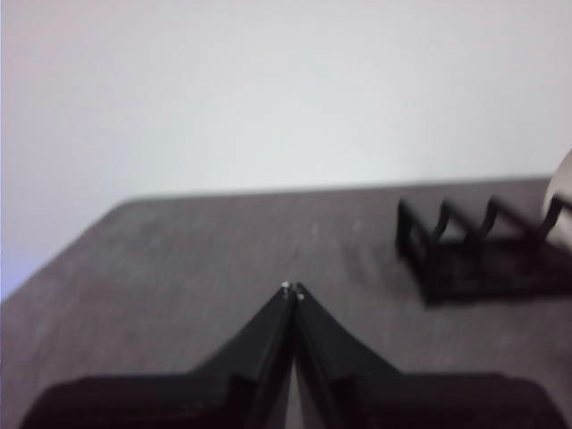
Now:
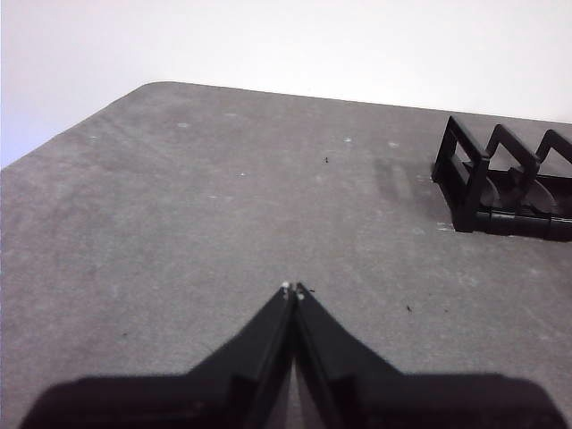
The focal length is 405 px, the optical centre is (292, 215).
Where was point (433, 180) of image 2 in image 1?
[398, 259]
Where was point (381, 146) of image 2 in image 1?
[345, 231]
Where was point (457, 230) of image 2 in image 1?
[427, 305]
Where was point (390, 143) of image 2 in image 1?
[353, 227]
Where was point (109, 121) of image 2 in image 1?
[83, 248]
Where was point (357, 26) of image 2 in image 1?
[305, 127]
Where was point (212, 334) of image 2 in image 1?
out of view
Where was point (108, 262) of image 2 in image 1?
hidden
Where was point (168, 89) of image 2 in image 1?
[139, 206]
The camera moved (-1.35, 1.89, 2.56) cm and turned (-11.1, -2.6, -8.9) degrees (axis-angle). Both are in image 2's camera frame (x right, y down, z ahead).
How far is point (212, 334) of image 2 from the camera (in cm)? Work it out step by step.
In image 1: out of view, so can't triangulate
Depth by eye ≈ 27.2 cm
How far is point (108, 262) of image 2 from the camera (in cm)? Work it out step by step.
In image 1: hidden, so can't triangulate
Depth by eye ≈ 32.2 cm
